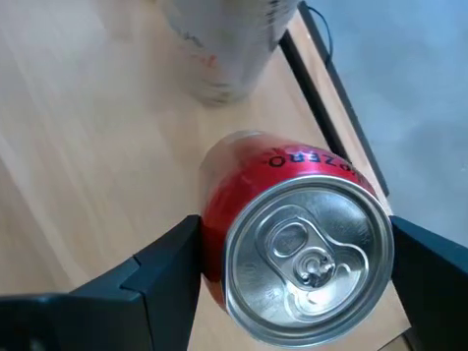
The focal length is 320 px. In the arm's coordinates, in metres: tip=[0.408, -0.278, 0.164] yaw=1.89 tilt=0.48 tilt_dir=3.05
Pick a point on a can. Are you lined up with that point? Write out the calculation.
Can: pixel (285, 247)
Where the gripper would land: (302, 230)
Offset right in the image ≈ -0.010 m
Offset up in the image ≈ -0.004 m
Image right, in the arm's axes = (cos(yaw), sin(yaw)) = (cos(1.89), sin(1.89)) = (-0.314, 0.949)
Image up, in the arm's axes = (-sin(yaw), cos(yaw)) = (-0.949, -0.314)
Move = offset right × image right + offset up × image up = -0.010 × (-0.314, 0.949) + (-0.004) × (-0.949, -0.314) = (0.007, -0.008) m
Goal = tip + move = (0.408, -0.278) + (0.007, -0.008) = (0.415, -0.286) m
Length of the move = √(0.007² + (-0.008)²) = 0.011 m
Lined up (within 0.02 m)? 0.011 < 0.02, so yes
